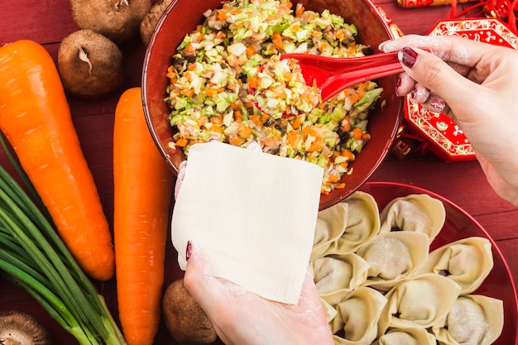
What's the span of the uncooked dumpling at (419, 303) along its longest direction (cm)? 7.0 centimetres.
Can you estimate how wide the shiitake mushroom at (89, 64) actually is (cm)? 5.2 centimetres.
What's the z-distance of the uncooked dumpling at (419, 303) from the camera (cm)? 60.0 centimetres.
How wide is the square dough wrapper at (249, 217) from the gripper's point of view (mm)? 107 millimetres.
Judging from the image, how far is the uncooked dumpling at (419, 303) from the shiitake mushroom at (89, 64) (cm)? 32.0 centimetres.
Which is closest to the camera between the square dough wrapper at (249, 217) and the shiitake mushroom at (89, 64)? The square dough wrapper.
